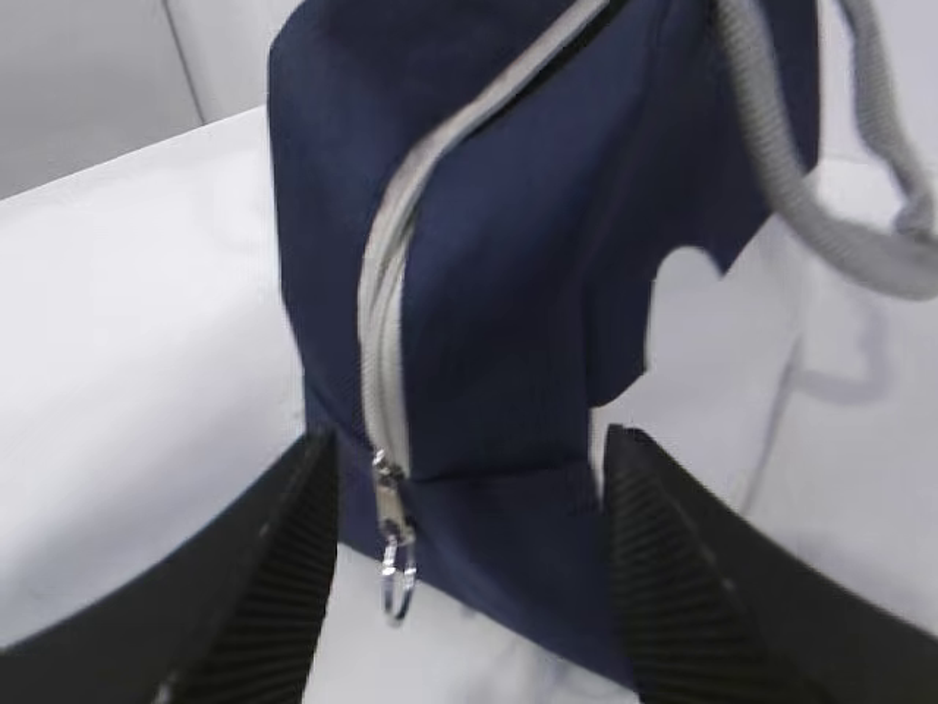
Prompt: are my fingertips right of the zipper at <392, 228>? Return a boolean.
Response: True

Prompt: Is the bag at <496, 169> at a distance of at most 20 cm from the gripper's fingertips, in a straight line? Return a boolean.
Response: True

